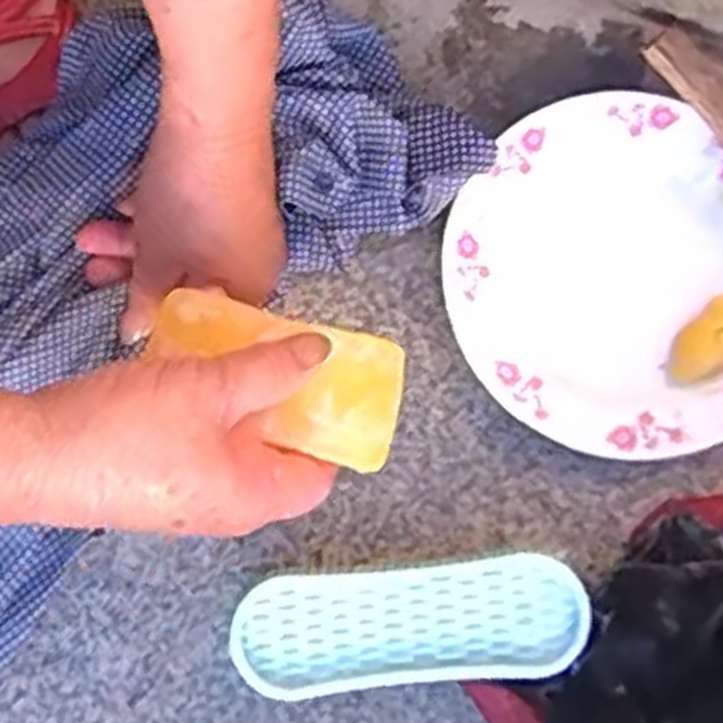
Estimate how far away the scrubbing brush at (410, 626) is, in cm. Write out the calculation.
Opposite edges: (229, 644), (590, 610)
Physical size across the view ~ 16.3 cm
Apparent size = sqrt((590 - 229)**2 + (644 - 610)**2) = 363 px
Focal length ~ 970 px
Depth = focal length * physical size / apparent size = 970 * 16.3 / 363 = 43.6 cm
